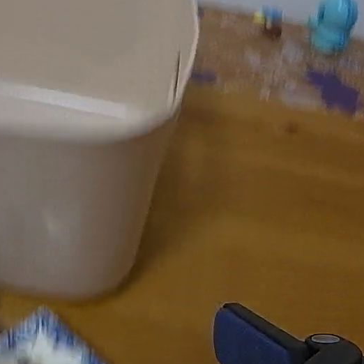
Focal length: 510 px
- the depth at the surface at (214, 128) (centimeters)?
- 40.1 cm.
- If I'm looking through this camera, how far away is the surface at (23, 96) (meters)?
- 0.379 m.
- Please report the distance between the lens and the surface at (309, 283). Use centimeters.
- 30.1 cm.
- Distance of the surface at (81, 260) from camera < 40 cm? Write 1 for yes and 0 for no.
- 1
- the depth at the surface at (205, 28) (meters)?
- 0.539 m.
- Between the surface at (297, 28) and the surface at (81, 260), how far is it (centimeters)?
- 45.3 cm.
